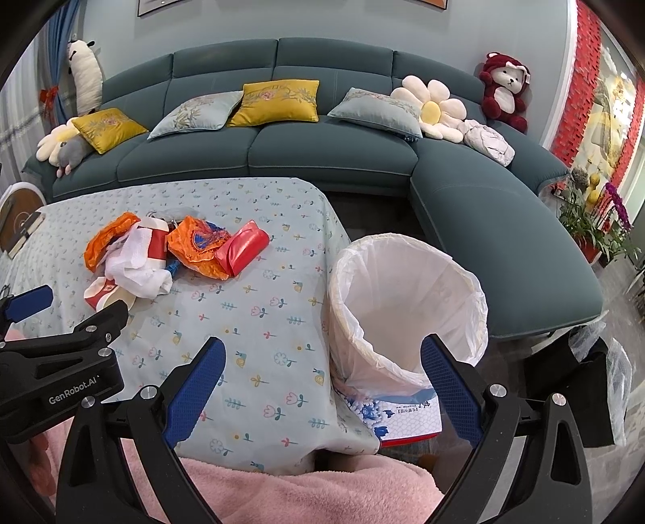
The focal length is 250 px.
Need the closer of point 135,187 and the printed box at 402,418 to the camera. the printed box at 402,418
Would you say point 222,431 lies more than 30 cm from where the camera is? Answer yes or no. no
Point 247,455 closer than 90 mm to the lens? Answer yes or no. no
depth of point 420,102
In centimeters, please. about 112.6 cm
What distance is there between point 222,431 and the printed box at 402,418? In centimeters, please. about 38.2 cm
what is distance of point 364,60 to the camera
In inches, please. about 42.7 in
